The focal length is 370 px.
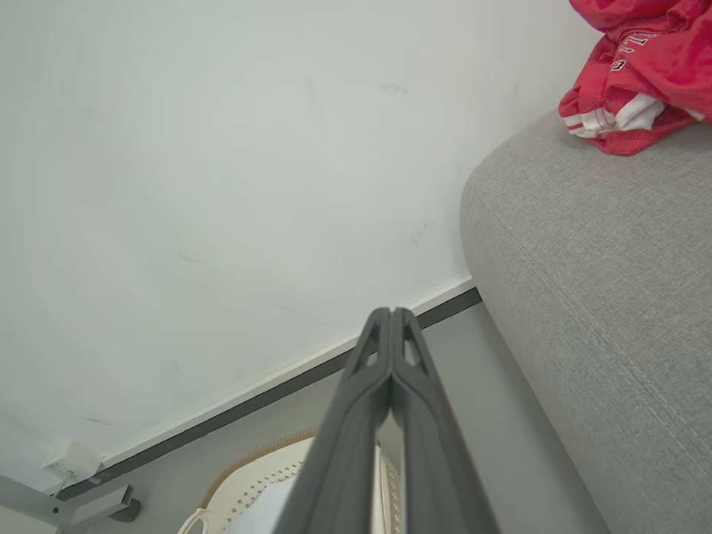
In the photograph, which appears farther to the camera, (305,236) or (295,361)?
(295,361)

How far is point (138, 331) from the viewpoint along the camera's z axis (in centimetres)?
72.6

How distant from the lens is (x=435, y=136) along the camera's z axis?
22.22 inches

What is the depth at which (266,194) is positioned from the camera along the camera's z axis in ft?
1.975

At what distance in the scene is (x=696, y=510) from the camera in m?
0.134

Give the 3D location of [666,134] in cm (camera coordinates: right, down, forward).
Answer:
(22.8, -10.0, 24.3)

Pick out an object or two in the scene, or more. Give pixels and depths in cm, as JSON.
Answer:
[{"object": "seat", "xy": [680, 297], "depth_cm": 17.3}, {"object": "basket", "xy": [256, 482], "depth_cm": 55.2}]

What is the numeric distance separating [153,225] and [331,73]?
0.371m

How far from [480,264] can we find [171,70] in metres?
0.475

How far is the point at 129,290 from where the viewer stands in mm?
679

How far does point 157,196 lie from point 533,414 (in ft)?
2.192

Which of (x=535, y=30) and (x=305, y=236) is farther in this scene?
(x=305, y=236)

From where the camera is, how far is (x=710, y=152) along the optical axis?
21.1cm

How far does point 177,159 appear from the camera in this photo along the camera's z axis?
0.570 m

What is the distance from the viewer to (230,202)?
0.606 m

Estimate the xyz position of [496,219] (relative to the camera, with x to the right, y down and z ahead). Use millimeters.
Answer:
(139, -49, 352)

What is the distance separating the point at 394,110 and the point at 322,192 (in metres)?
0.168
